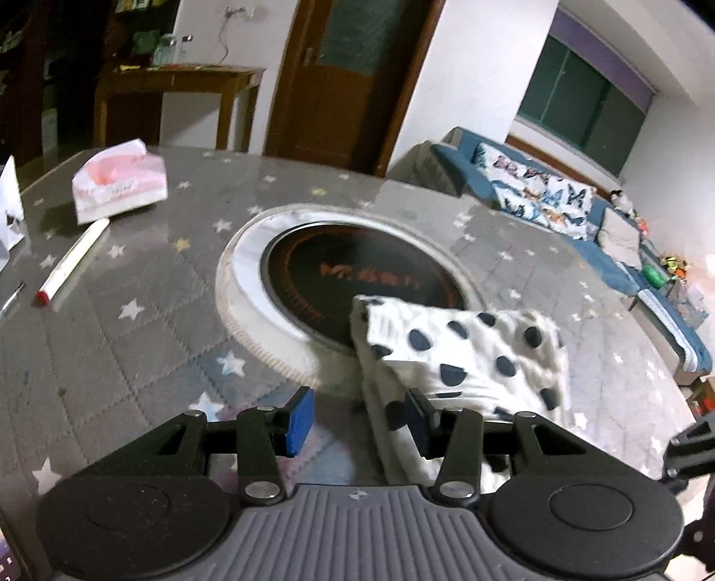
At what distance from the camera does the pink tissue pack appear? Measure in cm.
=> Maybe 28.2 cm.
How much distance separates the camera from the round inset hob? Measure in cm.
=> Roughly 36.6 cm.
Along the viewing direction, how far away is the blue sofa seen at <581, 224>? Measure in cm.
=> Close to 214.5 cm.
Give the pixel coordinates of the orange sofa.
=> This photo doesn't show any orange sofa.
